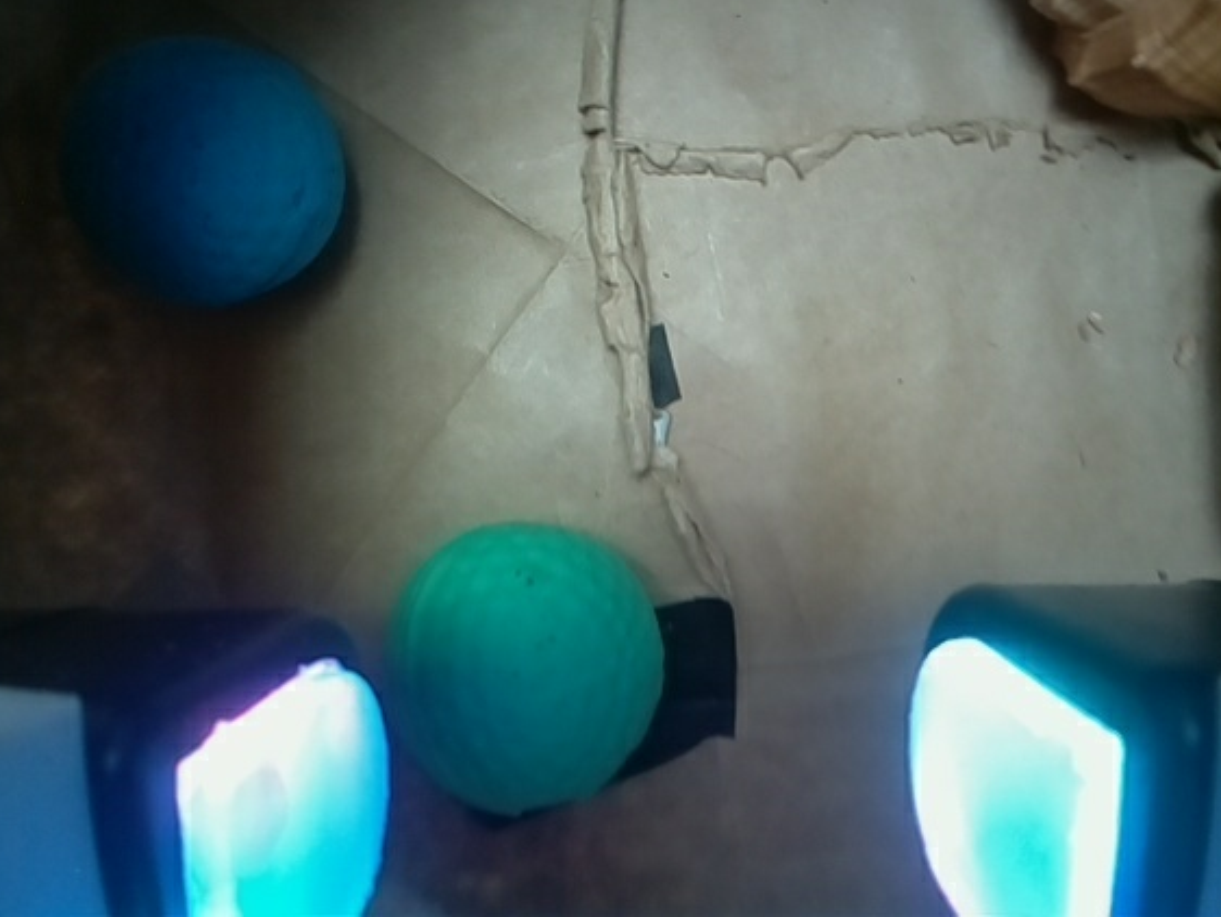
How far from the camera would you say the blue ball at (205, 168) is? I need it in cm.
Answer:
about 9.9 cm
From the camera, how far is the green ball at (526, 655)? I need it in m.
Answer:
about 0.096 m
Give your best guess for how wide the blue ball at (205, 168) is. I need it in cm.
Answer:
about 4.1 cm
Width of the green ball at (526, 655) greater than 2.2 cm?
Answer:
yes
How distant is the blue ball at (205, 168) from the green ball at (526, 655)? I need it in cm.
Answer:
about 8.2 cm
